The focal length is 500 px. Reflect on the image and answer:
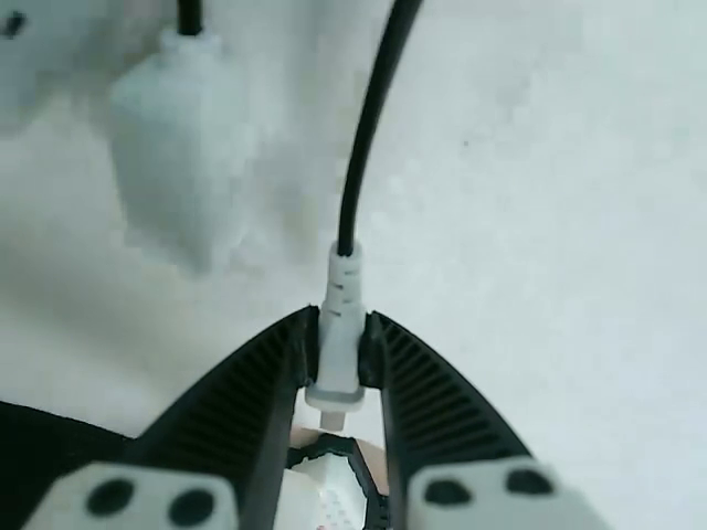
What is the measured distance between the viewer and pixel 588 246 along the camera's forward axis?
0.135 meters

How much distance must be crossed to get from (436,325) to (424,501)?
3.66 inches

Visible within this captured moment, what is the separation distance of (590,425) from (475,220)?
0.365 feet

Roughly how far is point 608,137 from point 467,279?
5.4 centimetres

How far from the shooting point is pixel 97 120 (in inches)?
4.86

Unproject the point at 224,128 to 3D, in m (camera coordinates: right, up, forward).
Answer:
(-0.028, 0.027, 0.100)

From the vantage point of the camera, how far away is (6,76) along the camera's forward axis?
0.094 metres

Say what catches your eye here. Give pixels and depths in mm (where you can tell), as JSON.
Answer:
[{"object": "rounded white block", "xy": [176, 165], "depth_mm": 98}, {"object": "glossy round black cable", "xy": [373, 122]}, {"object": "two-prong plug", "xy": [344, 290], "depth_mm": 126}]

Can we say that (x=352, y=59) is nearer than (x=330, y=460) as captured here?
Yes

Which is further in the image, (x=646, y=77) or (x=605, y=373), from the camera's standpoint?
(x=605, y=373)

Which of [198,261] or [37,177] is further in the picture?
[37,177]

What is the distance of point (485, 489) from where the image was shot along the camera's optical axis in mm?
74

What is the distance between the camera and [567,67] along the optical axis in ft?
0.337

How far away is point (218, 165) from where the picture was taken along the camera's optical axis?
4.00 inches

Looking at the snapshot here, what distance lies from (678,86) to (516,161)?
35 mm

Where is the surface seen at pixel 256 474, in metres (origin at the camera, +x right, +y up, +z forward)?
(-0.018, -0.035, 0.083)

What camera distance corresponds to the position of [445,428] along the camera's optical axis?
0.091 m

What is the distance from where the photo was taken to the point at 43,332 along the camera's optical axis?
0.189m
